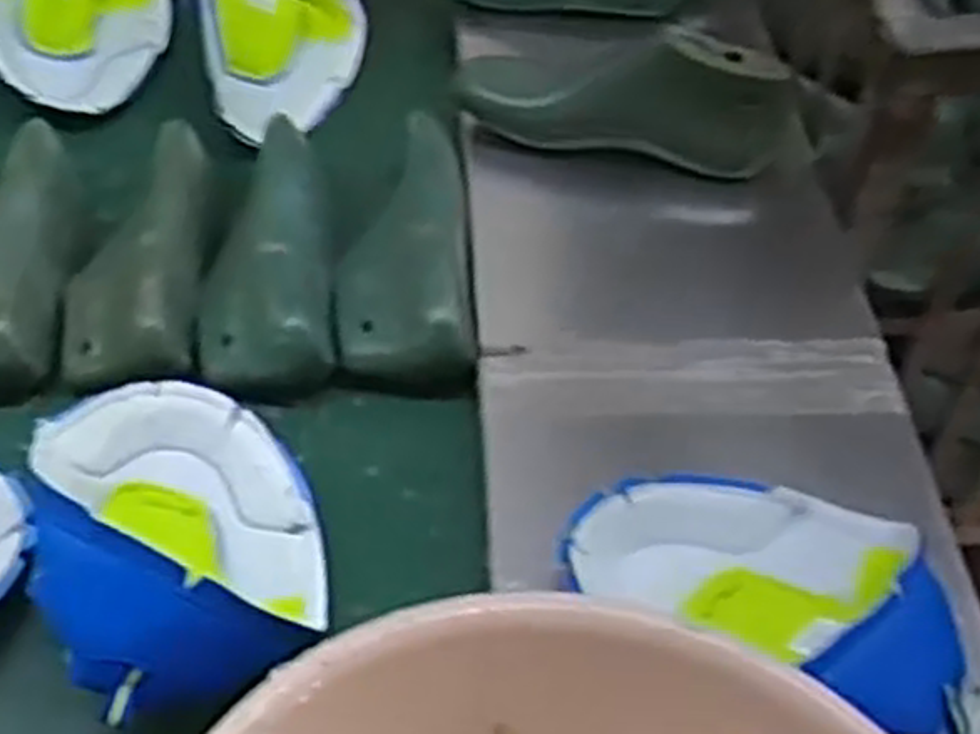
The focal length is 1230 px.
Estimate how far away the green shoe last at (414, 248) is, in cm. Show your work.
Edge pixels: (411, 112), (430, 384)
Physical size ≈ 17.9 cm
Size in pixels = √((430 − 411)² + (384 − 112)²) = 273 px
Distance from the camera = focal length × physical size ÷ size in pixels = 1230 × 17.9 ÷ 273 = 80.6 cm
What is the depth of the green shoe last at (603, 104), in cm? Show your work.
Edge pixels: (459, 64), (789, 117)
Physical size ≈ 23.5 cm
Size in pixels = √((789 − 459)² + (117 − 64)²) = 334 px
Distance from the camera = focal length × physical size ÷ size in pixels = 1230 × 23.5 ÷ 334 = 86.5 cm
